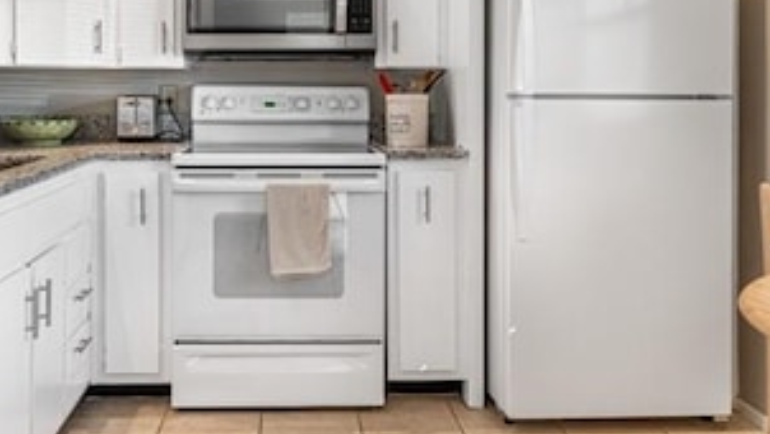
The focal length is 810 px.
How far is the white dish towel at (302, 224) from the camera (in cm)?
297.9
